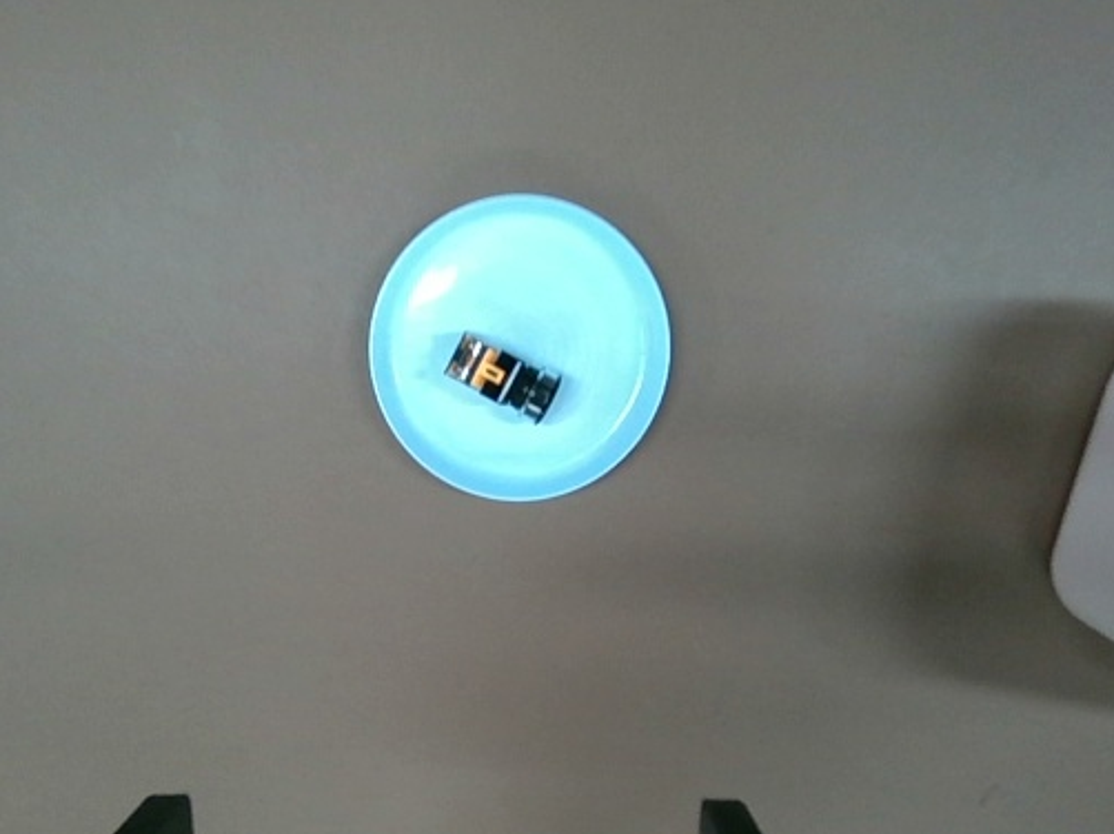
Prompt: Before I pick it up, is the blue plate at (520,347) wider than 80 mm?
Response: Yes

